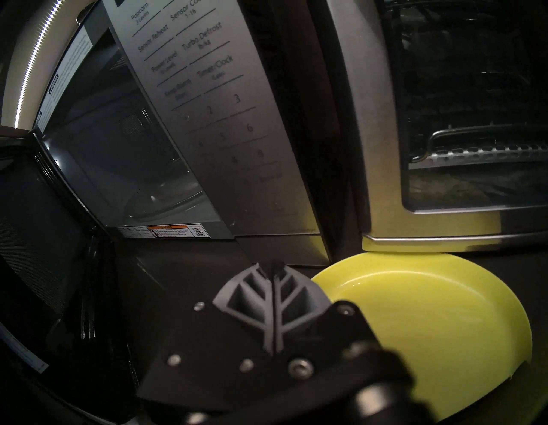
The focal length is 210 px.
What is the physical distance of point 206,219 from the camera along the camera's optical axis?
0.270 metres

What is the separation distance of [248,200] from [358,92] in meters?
0.103

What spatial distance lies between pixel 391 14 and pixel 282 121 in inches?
2.82

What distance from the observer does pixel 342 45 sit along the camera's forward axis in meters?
0.084

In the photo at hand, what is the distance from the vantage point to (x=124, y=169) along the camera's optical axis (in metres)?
0.469

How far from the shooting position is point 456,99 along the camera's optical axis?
0.086 metres

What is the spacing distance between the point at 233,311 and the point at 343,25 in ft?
0.421

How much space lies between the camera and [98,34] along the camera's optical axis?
0.137m

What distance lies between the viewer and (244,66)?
0.100 meters

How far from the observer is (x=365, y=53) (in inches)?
3.26

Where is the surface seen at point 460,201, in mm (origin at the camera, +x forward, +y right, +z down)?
(108, 113, -4)

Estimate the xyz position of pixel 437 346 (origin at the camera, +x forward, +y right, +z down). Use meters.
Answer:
(0.116, 0.115, 0.096)

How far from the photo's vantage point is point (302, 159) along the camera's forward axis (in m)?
0.128

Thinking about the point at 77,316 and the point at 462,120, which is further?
the point at 77,316

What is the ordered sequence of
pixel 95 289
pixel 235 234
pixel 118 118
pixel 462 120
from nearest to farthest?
pixel 462 120 → pixel 235 234 → pixel 95 289 → pixel 118 118

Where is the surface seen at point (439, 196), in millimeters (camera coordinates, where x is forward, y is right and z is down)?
(116, 103, -7)

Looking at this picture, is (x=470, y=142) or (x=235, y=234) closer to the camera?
(x=470, y=142)

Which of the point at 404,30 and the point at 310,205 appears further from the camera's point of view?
the point at 310,205

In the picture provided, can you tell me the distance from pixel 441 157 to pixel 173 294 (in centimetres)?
32.3

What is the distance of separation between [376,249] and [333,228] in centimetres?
4.2

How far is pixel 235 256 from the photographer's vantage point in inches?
10.36

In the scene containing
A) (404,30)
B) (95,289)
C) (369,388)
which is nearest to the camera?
(369,388)

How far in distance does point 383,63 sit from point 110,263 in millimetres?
461
